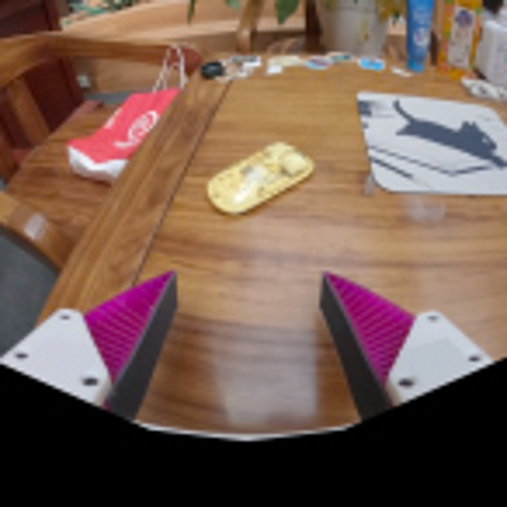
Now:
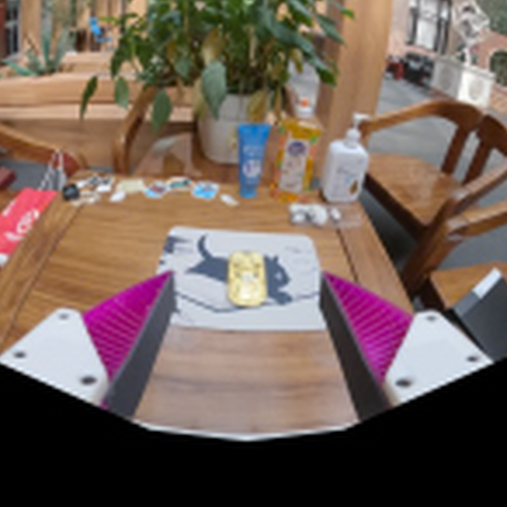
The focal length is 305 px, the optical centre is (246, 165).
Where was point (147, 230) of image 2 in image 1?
[329, 97]
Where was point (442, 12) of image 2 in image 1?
out of view
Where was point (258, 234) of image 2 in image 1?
[446, 102]
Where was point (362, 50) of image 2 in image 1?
out of view
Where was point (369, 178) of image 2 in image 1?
hidden
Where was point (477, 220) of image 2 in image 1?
out of view
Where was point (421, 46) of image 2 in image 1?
out of view
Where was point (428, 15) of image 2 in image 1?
out of view
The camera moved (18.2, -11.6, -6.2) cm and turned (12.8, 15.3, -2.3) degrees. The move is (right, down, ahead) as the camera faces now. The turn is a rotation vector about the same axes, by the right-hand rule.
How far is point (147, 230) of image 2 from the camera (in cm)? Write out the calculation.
In image 1: (329, 97)
Lens distortion: too large to triangulate
Depth: about 51.9 cm
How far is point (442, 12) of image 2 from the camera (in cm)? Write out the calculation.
In image 1: out of view, so can't triangulate
Depth: about 559.0 cm
